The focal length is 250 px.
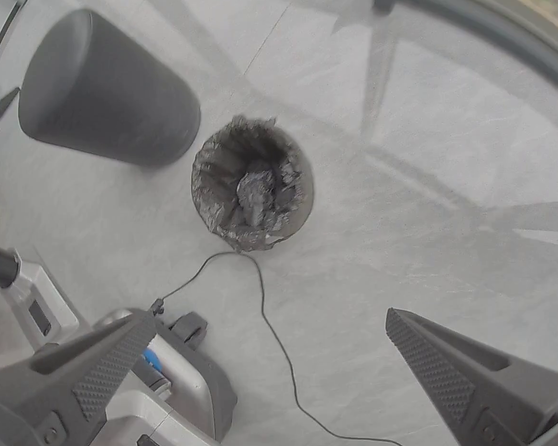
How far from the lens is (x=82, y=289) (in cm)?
92.2

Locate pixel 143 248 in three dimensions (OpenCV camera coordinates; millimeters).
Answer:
(-482, 101, 813)

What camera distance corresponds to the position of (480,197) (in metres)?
0.544

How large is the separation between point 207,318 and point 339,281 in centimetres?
42.7

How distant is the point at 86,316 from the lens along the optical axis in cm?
91.9

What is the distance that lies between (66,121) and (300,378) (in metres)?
0.876

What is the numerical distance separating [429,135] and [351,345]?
23.54 inches

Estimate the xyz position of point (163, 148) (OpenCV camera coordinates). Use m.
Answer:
(-0.327, -0.205, 0.634)

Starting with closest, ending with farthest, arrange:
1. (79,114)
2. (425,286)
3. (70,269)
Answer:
(79,114) < (425,286) < (70,269)

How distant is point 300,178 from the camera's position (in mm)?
416

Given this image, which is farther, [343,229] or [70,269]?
[70,269]

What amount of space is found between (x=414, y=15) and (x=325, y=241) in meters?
0.737

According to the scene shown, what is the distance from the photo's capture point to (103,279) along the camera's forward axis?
34.57 inches

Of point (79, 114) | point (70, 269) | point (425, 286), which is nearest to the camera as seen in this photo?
point (79, 114)

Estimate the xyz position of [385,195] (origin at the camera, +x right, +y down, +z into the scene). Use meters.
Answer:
(0.277, -0.067, 0.612)

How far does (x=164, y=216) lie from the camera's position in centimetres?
78.5

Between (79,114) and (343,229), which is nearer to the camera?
(79,114)

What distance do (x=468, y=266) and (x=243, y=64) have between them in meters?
0.887

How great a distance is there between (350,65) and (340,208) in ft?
1.347

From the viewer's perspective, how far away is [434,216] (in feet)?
1.909

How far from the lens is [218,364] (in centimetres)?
75.1

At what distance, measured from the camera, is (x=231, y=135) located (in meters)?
0.471

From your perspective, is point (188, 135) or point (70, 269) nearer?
point (188, 135)
